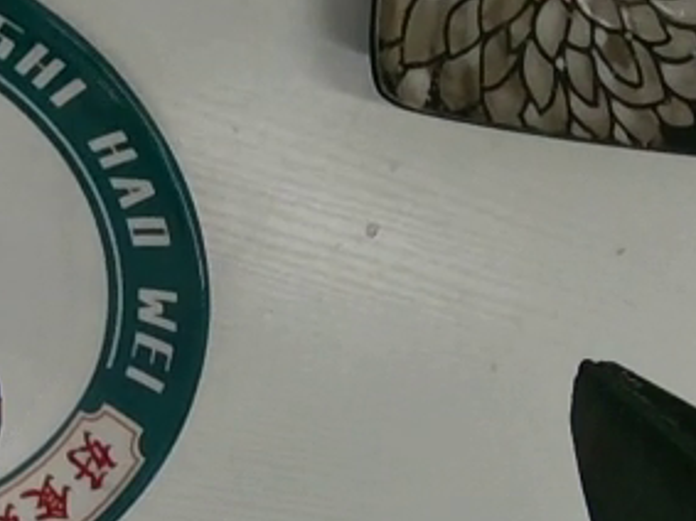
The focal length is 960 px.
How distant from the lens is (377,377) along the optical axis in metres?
0.311

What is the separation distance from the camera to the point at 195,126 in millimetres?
266

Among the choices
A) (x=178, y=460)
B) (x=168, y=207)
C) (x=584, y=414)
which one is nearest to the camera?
(x=584, y=414)

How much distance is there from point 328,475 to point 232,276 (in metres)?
0.080

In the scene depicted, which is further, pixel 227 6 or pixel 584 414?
pixel 227 6

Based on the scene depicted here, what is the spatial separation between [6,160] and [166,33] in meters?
0.054

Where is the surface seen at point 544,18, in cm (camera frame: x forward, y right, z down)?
(26.5, 5.4, -6.6)

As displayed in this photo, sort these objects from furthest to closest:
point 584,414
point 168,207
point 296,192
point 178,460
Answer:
point 178,460 > point 296,192 > point 168,207 > point 584,414

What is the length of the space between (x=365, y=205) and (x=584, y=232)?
0.243 feet

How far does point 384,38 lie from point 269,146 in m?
0.050

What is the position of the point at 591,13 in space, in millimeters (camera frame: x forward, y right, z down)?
(269, 67, -69)

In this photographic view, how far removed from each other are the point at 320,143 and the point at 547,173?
73 mm

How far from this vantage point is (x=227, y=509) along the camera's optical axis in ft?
1.032

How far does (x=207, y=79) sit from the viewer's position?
0.262m

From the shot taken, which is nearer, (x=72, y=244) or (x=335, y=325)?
(x=72, y=244)

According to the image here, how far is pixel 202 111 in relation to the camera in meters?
0.265

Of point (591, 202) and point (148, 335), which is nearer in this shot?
point (148, 335)

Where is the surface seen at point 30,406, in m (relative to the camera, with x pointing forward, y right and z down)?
(0.278, -0.093, 0.043)

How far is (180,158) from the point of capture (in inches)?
10.55

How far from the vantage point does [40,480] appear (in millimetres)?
281

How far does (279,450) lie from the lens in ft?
1.021

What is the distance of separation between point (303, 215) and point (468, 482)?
0.118m

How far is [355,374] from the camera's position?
1.011ft
